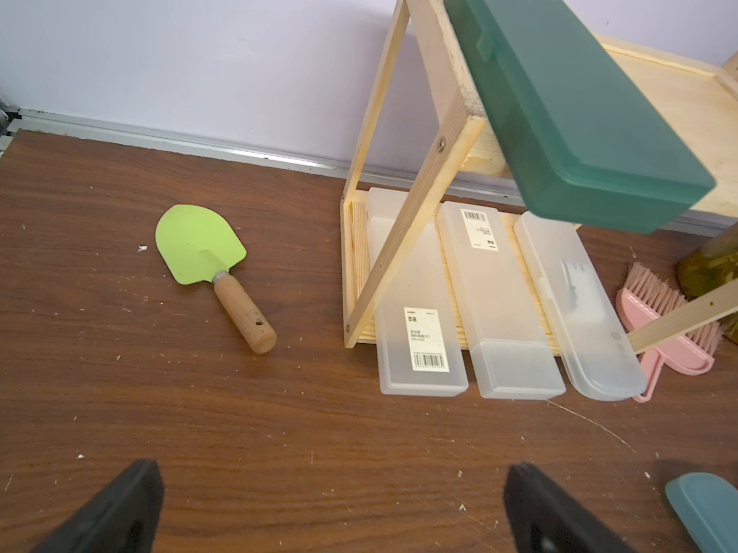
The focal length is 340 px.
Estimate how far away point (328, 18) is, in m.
0.348
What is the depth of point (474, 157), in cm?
15.6
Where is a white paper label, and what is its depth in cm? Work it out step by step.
Position in the image: (428, 354)
Opposite edges: (421, 309), (430, 371)
Apparent span = sqrt((430 - 421)^2 + (371 - 309)^2) = 63 px
Real span: about 5.1 cm
Depth = focal length * real span / apparent span = 340 * 5.1 / 63 = 27.5 cm
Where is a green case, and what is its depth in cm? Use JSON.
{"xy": [604, 168], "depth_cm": 12.5}
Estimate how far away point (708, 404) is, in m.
0.397
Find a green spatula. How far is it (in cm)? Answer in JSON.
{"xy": [198, 242], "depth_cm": 35.2}
